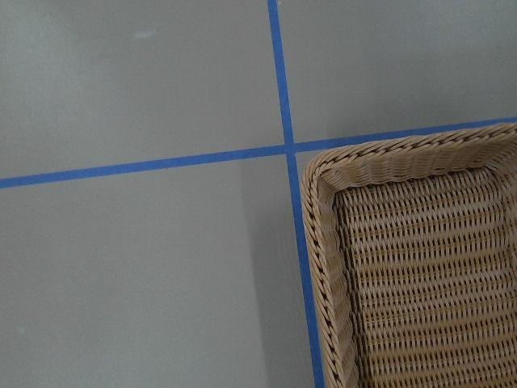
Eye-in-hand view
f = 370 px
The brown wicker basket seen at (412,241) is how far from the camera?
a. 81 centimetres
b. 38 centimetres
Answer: b. 38 centimetres
